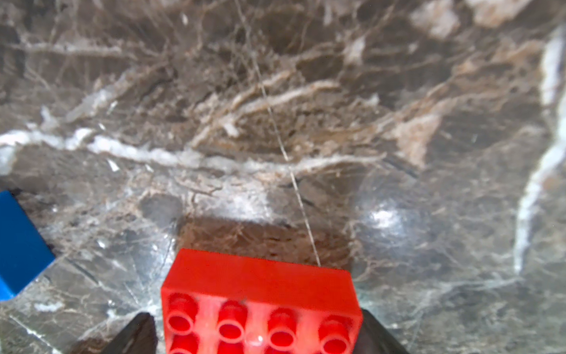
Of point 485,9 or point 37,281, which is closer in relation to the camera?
point 485,9

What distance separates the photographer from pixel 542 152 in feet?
0.278

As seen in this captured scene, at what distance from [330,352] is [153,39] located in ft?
0.332

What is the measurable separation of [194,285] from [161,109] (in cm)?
5.3

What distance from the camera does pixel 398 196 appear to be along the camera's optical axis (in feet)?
0.295

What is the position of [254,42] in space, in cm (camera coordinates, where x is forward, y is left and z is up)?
(7.1, 0.8, 3.4)

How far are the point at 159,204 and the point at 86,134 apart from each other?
32 millimetres

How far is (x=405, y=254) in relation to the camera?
0.099 metres

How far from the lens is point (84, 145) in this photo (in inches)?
3.23

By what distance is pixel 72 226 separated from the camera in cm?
9.5

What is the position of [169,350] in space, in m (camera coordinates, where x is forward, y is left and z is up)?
(0.087, 0.039, -0.055)

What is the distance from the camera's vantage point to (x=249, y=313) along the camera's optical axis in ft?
0.273

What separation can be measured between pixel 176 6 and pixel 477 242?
11.6 cm

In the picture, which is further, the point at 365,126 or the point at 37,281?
the point at 37,281

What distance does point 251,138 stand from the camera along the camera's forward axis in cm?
8.2

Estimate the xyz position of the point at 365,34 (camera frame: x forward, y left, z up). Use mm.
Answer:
(71, -21, 35)

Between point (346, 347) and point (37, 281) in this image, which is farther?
point (37, 281)

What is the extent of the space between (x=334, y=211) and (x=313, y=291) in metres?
0.025

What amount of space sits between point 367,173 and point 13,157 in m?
0.122

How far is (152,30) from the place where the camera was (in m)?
0.069

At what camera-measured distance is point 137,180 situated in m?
0.087
